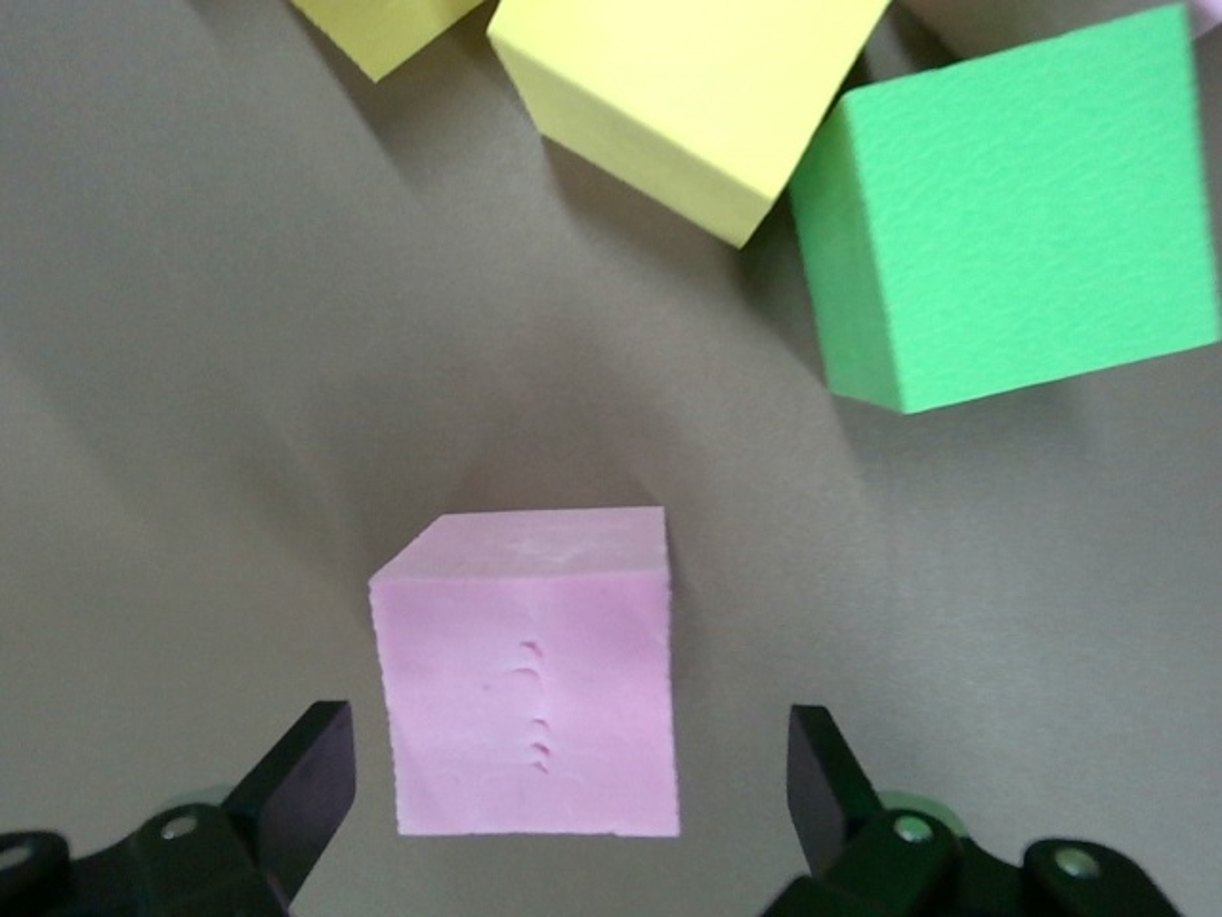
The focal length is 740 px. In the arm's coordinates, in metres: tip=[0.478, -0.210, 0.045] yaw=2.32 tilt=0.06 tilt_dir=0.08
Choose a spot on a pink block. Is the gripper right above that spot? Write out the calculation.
Pink block: pixel (531, 671)
Spot straight below the gripper: (570, 746)
Error right in the image ≈ -0.007 m
Error up in the image ≈ 0.022 m
Image right, in the arm's axes = (cos(yaw), sin(yaw)) = (cos(2.32), sin(2.32)) = (-0.681, 0.732)
Image up, in the arm's axes = (-sin(yaw), cos(yaw)) = (-0.732, -0.681)
Move = error right × image right + error up × image up = -0.007 × (-0.681, 0.732) + 0.022 × (-0.732, -0.681) = (-0.011, -0.020) m
New position = tip + move = (0.478, -0.210) + (-0.011, -0.020) = (0.467, -0.230) m
Distance to move = √((-0.011)² + (-0.020)²) = 0.023 m
Lined up (within 0.02 m)? 0.023 ≥ 0.02, so no
